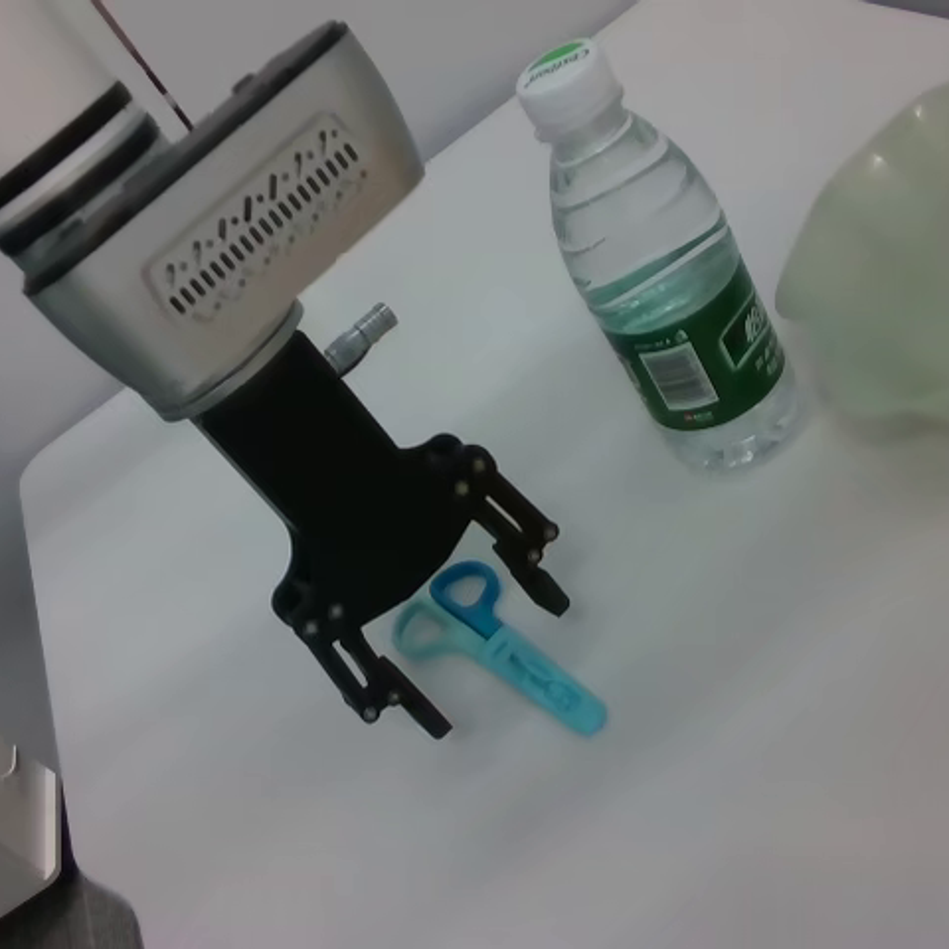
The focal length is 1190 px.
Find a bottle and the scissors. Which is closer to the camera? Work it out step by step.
Bottle: at (657, 271), depth ≈ 42.8 cm
Scissors: at (451, 627), depth ≈ 49.7 cm
Comparison: 42.8 < 49.7
Closer to the camera: bottle
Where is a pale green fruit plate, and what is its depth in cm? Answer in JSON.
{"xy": [918, 242], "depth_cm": 48.9}
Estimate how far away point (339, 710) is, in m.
0.507
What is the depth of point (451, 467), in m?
0.393
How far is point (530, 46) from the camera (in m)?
0.853
